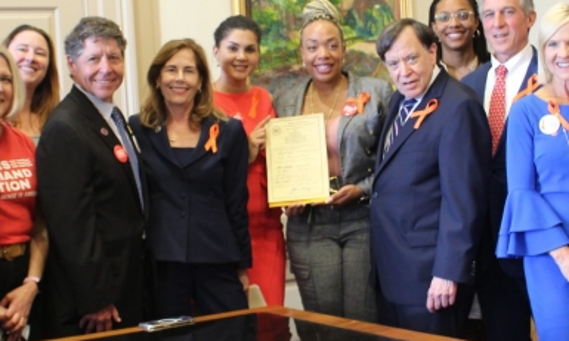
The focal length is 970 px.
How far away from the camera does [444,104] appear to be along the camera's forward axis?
330cm

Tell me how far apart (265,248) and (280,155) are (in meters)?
0.40

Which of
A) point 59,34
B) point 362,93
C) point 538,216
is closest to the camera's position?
point 538,216

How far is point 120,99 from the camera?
532 centimetres

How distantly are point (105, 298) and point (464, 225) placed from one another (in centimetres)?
118

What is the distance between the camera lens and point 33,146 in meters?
3.31

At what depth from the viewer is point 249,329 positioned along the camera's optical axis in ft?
8.61

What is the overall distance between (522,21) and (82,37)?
5.27 feet

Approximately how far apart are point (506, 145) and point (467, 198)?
0.25 m

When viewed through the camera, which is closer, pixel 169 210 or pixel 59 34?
pixel 169 210

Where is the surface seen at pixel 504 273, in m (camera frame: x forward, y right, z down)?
(3.49, 0.79, 0.37)

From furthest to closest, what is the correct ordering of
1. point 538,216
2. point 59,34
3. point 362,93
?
1. point 59,34
2. point 362,93
3. point 538,216

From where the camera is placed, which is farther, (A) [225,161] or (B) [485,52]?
(B) [485,52]

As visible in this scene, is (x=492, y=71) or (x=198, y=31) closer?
(x=492, y=71)

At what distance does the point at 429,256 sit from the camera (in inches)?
128

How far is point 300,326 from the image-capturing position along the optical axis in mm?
2647

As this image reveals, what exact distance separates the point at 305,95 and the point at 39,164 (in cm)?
115

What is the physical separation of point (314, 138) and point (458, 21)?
2.86ft

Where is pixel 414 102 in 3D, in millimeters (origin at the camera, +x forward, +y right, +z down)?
(3382, 453, -237)

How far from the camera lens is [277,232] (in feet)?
12.3

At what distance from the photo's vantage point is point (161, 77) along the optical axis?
11.1 ft

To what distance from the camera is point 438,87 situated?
3.35m

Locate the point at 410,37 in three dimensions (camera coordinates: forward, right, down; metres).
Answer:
(3.33, 0.43, -0.46)
